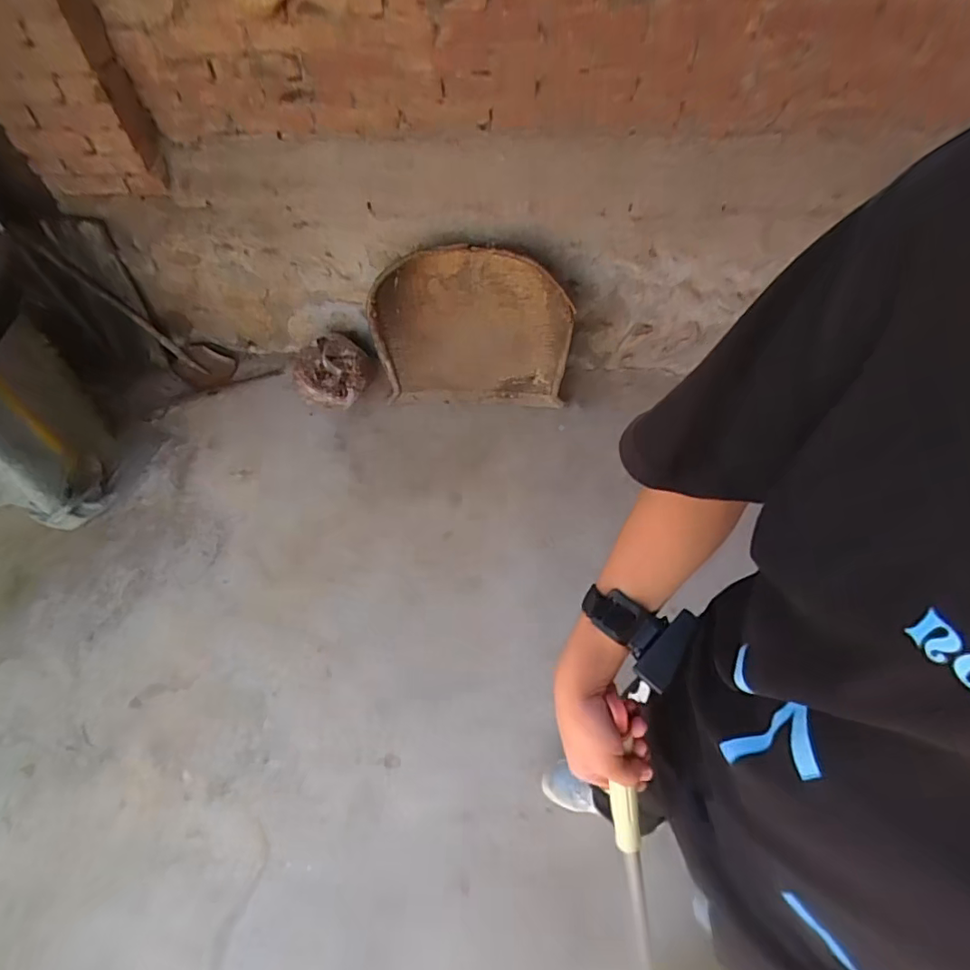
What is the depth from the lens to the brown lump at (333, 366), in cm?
171.8
